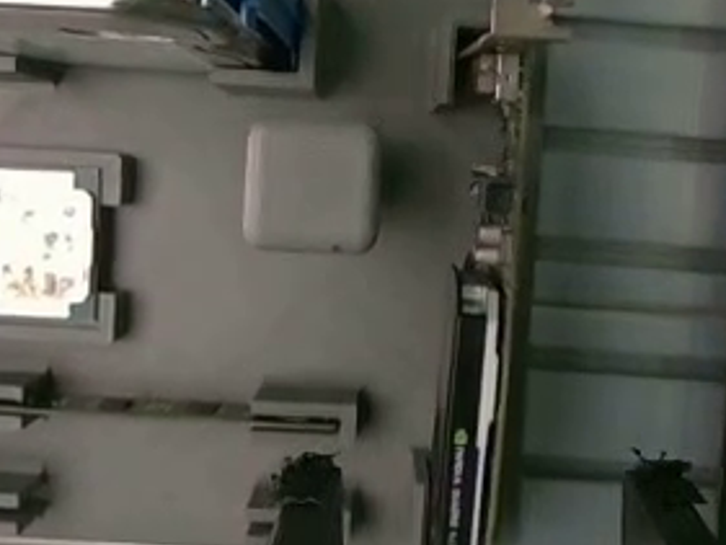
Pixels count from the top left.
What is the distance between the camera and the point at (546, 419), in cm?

It's roughly 37 cm from the lens.

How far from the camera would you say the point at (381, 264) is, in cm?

Approximately 36 cm.

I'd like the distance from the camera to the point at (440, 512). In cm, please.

It's about 30 cm away.

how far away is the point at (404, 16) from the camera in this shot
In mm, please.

That's 353 mm.

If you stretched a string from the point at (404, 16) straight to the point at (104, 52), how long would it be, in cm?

About 11 cm.

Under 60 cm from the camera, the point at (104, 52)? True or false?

true

